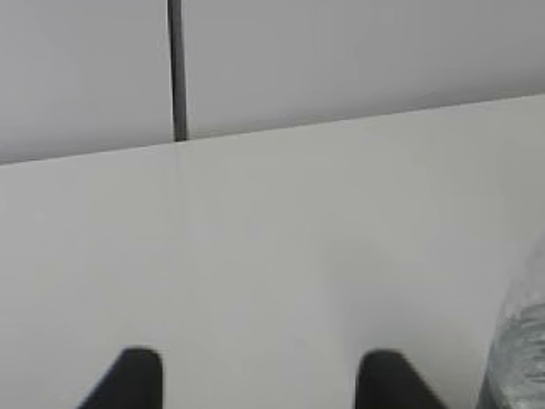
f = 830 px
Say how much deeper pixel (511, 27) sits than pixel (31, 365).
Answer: 20.2 centimeters
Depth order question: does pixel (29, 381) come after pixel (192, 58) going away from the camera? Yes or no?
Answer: no
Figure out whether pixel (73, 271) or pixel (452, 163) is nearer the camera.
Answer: pixel (73, 271)
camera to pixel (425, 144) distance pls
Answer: 51.9 centimeters
